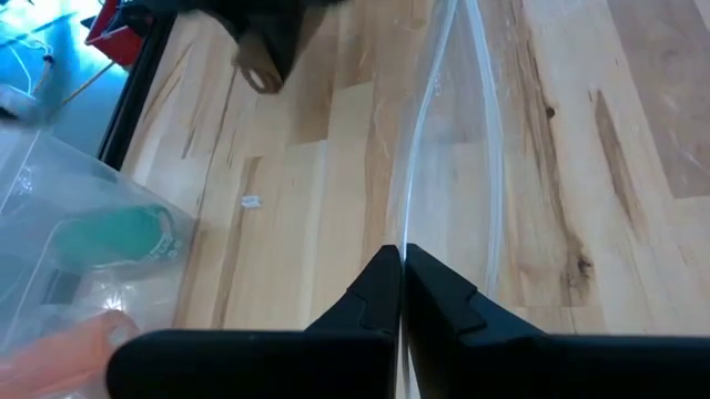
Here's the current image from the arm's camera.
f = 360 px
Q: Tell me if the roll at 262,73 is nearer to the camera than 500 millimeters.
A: Yes
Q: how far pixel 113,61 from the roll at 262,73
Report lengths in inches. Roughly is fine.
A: Roughly 100 inches
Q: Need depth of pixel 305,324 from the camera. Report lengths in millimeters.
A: Roughly 245 millimeters
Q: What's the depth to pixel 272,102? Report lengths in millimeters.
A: Roughly 358 millimeters
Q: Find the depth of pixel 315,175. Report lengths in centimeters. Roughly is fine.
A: Roughly 30 centimeters
